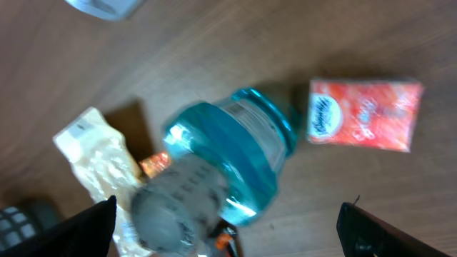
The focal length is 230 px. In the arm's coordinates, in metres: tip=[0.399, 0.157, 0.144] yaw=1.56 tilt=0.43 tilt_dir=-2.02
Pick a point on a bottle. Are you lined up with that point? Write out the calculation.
Bottle: pixel (235, 132)
Spot straight below the gripper: (225, 212)
Gap right in the image ≈ -0.010 m, after correcting for the viewing angle (in raw pixels, the point is right of the landing spot)
Gap up in the image ≈ 0.023 m
Image right, in the arm's axes = (cos(yaw), sin(yaw)) = (cos(1.56), sin(1.56)) = (0.011, 1.000)
Image up, in the arm's axes = (-sin(yaw), cos(yaw)) = (-1.000, 0.011)
Move = gap right · image right + gap up · image up = -0.010 · (0.011, 1.000) + 0.023 · (-1.000, 0.011) = (-0.023, -0.010) m
New position = tip + move = (0.399, 0.157) + (-0.023, -0.010) = (0.376, 0.147) m
Distance to move = √((-0.023)² + (-0.010)²) = 0.025 m
Lined up (within 0.02 m)? 0.025 ≥ 0.02, so no
